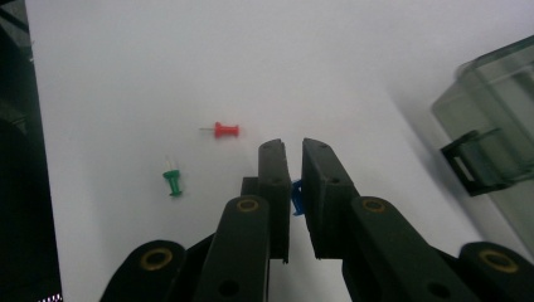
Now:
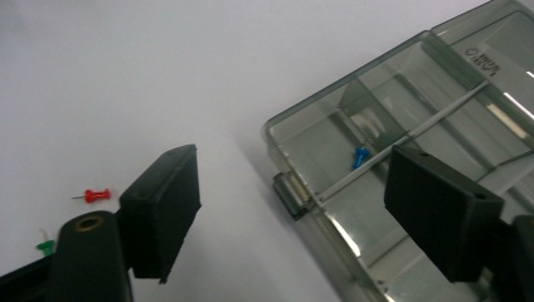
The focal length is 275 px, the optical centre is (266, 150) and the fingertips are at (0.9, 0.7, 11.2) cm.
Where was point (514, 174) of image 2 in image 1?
out of view
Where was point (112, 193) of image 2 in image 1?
[242, 130]
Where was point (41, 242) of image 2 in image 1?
[167, 170]
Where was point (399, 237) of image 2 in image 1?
out of view
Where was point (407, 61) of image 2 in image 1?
out of view
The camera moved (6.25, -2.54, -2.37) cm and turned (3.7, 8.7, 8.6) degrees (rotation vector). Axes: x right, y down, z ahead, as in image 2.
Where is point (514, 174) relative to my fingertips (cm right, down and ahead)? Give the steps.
Match in image 1: out of view, so can't triangulate
Estimated depth ≈ 14.7 cm
Right of the camera = (x - centre x) * depth / focal length = (514 - 266) * 14.7 / 275 = 13.3 cm
Down from the camera = (y - centre y) * depth / focal length = (174 - 150) * 14.7 / 275 = 1.3 cm
From the fingertips = (right, down, depth) - fingertips = (13.3, 1.3, 14.7) - (0.9, 0.7, 11.2) = (12.4, 0.6, 3.5) cm
Would the fingertips close on that exact spot? no
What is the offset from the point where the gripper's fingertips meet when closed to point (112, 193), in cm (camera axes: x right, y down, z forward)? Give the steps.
Match in image 1: (242, 130)
Lens distortion: small
Corrected for the turn = (242, 130) rotated by (-3.7, -8.7, -8.6) degrees = (198, 155)
Shift in x = 198 - 112 = 86 px
Pixels from centre = 198 - 266 = -68 px
Depth = (focal length * move right - pixels from centre * move ahead) / shift = (275 * 6.25 - (-68) * (-2.37)) / 86 = (1718.75 - 161.16) / 86 = 1557.59 / 86 = 18.1 cm
Right of the camera = (x - centre x) * depth / focal length = (112 - 266) * 18.1 / 275 = -10.1 cm
Down from the camera = (y - centre y) * depth / focal length = (193 - 150) * 18.1 / 275 = 2.8 cm
From the fingertips = (right, down, depth) - fingertips = (-10.1, 2.8, 18.1) - (0.9, 0.7, 11.2) = (-11.0, 2.1, 6.9) cm
Would the fingertips close on that exact spot? no
